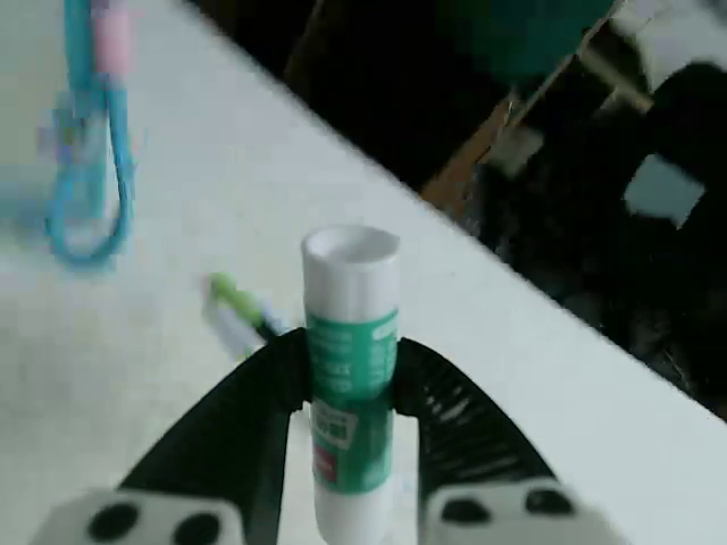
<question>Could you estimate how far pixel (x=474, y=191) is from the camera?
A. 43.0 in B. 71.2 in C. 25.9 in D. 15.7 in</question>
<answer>B. 71.2 in</answer>
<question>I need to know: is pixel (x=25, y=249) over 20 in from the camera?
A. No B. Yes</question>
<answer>A. No</answer>
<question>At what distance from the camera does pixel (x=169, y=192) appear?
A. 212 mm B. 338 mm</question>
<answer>B. 338 mm</answer>
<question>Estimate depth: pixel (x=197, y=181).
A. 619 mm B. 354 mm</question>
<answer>B. 354 mm</answer>
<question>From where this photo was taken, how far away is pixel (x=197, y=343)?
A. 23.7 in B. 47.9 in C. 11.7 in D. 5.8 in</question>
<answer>C. 11.7 in</answer>
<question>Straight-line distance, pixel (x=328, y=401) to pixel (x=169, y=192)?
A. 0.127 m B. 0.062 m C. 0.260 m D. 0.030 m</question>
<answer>C. 0.260 m</answer>
